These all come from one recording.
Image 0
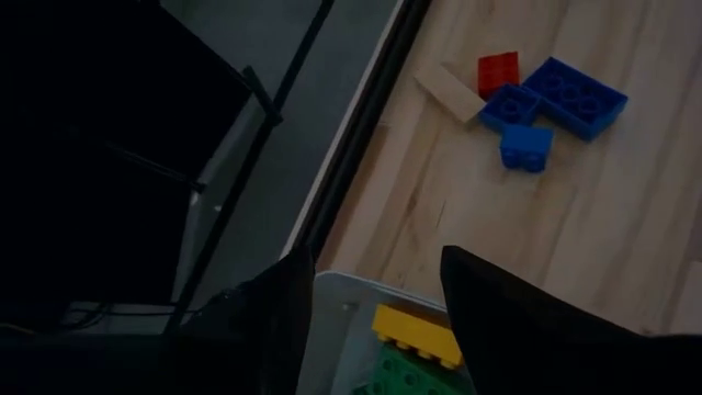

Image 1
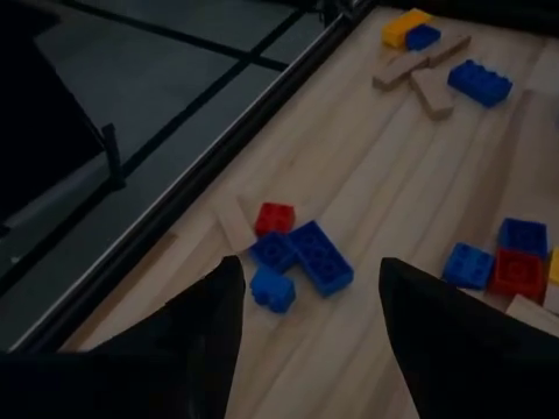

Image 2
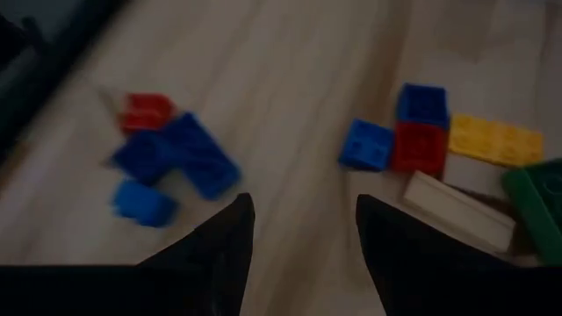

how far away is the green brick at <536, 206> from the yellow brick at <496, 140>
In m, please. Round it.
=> 0.05 meters.
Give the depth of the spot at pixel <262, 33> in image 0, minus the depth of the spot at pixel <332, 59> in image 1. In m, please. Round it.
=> 1.34 meters.
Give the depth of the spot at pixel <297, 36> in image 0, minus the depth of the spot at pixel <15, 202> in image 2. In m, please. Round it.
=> 1.52 meters.
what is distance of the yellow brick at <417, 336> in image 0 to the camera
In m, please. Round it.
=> 0.24 meters.
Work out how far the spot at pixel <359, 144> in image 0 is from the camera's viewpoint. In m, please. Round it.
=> 0.34 meters.
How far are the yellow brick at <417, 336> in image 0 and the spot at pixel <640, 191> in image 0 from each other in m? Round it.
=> 0.18 meters.
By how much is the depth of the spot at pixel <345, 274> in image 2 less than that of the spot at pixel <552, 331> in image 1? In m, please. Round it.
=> 0.08 meters.
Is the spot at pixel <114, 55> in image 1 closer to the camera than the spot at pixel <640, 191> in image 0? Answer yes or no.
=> No.
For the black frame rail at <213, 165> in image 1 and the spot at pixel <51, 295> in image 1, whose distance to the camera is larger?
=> The spot at pixel <51, 295> in image 1.
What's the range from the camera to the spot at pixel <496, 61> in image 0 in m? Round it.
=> 0.30 meters.
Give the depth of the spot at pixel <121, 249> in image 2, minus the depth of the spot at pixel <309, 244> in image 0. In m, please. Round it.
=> -0.11 meters.
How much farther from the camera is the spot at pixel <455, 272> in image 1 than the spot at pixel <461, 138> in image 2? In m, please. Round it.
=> 0.10 meters.
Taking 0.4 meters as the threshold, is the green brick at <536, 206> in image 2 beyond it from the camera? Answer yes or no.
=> No.
